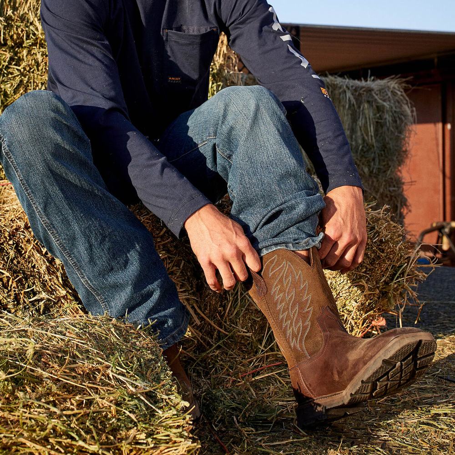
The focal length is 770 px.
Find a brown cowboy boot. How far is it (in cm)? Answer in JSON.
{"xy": [329, 342], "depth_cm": 134.8}
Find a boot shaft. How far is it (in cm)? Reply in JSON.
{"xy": [295, 302], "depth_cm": 136.9}
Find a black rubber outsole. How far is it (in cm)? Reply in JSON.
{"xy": [372, 384], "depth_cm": 128.6}
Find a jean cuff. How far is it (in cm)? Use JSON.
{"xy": [295, 245], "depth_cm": 137.0}
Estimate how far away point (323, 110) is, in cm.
159.8
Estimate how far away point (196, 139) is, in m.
1.54
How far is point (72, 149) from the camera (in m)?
1.37
